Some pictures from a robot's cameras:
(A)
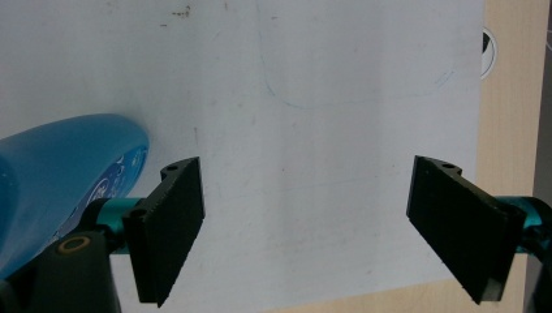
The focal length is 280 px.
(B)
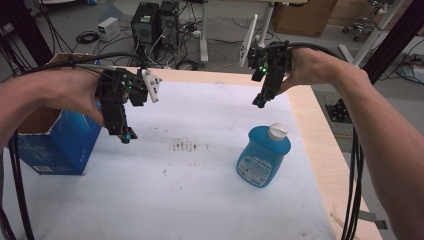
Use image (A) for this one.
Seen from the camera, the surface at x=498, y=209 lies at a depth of 66 millimetres.
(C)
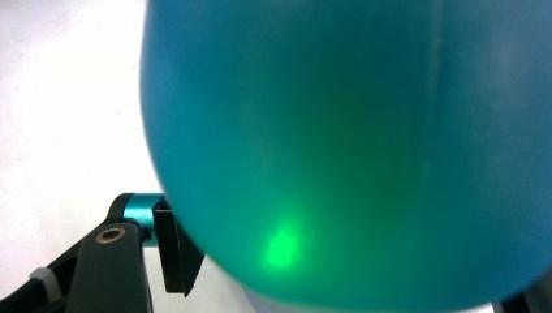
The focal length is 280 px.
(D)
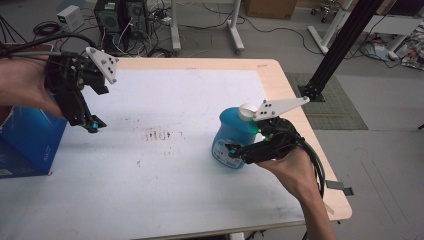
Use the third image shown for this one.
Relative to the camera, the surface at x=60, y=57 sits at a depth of 268 millimetres.
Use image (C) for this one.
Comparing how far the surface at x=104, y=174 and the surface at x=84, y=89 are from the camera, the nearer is the surface at x=104, y=174.
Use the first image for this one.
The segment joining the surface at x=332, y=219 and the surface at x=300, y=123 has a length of 98 millimetres.
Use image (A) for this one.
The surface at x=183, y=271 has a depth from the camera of 262 millimetres.
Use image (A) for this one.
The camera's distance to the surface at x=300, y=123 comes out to 251 millimetres.
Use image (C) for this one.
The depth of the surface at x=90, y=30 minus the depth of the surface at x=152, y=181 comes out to 89 millimetres.
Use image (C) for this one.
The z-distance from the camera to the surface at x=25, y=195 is 196 millimetres.
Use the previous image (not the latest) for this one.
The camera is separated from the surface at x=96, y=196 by 195 millimetres.
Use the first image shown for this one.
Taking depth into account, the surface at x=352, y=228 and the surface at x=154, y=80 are 223 millimetres apart.
